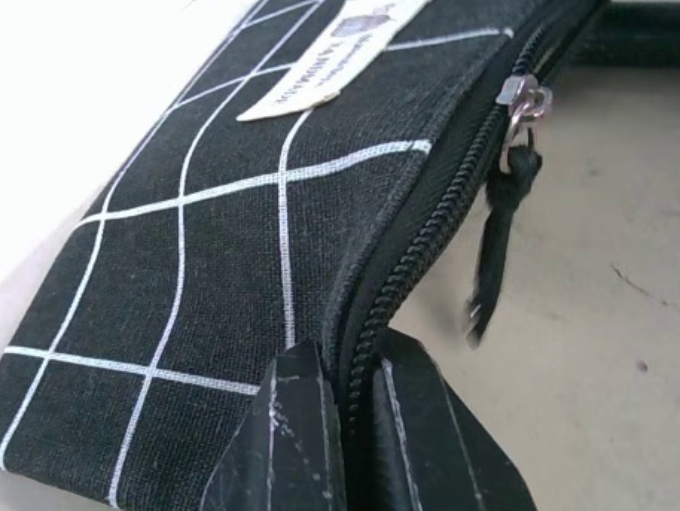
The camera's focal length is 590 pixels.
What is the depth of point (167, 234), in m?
0.146
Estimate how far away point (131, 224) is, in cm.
16.0
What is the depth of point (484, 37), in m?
0.123
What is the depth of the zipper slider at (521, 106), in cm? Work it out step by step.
Actual span ≈ 1.6 cm
Edge pixels: (500, 154), (535, 78)
Span in the image = √((535 − 500)² + (154 − 78)²) = 84 px
Distance from the camera = focal length × actual span / span in the image = 590 × 1.6 / 84 = 11.2 cm
